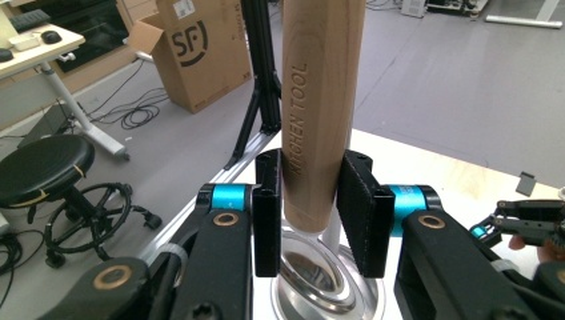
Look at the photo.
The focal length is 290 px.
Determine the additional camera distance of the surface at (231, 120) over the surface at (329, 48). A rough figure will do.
1.6 m
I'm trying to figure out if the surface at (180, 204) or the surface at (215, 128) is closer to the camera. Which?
the surface at (180, 204)
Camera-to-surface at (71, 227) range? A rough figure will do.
1.2 m
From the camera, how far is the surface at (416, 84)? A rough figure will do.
1.8 m
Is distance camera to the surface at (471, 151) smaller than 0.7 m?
no
